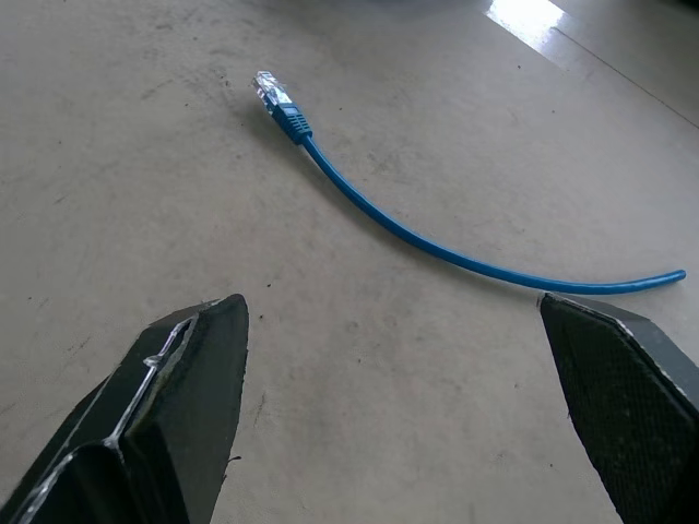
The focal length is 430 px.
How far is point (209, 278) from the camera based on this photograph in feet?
0.465

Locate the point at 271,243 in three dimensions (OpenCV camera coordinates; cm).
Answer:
(-2.5, -0.6, 15.1)

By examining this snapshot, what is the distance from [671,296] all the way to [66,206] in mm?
226

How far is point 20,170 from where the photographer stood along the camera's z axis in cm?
14.8

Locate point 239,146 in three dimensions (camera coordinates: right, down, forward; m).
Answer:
(-0.042, -0.046, 0.172)

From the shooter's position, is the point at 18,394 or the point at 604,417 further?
the point at 18,394

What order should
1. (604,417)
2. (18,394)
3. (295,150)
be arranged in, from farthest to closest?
1. (295,150)
2. (18,394)
3. (604,417)

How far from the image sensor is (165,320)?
0.080m

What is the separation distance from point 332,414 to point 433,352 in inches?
1.52

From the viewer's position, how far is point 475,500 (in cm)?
12.0

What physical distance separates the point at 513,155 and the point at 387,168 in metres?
0.063

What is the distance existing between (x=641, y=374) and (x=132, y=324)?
0.129 metres

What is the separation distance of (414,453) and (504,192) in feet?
0.373

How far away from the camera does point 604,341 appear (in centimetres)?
7.5

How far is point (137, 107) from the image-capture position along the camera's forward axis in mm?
173

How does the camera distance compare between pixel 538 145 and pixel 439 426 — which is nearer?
pixel 439 426

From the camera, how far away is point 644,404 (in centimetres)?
6.5

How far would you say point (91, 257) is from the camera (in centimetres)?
14.0

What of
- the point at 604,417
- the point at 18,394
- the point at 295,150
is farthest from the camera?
the point at 295,150

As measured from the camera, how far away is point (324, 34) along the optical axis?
0.214m

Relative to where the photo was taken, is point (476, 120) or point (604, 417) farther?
point (476, 120)

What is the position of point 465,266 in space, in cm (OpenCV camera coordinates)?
(4.5, 0.2, 16.0)

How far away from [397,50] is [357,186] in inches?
3.68
